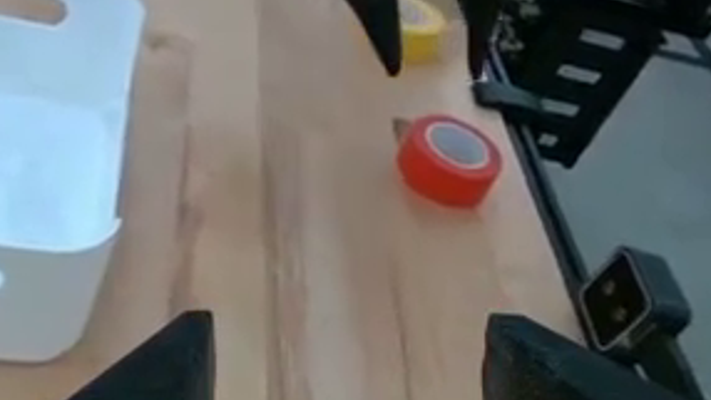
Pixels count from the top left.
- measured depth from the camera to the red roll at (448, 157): 51 centimetres
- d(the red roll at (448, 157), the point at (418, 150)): 2 centimetres
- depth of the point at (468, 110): 61 centimetres
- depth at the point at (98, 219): 40 centimetres
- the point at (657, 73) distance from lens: 309 centimetres
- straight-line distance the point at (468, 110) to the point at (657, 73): 272 centimetres
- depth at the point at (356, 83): 58 centimetres
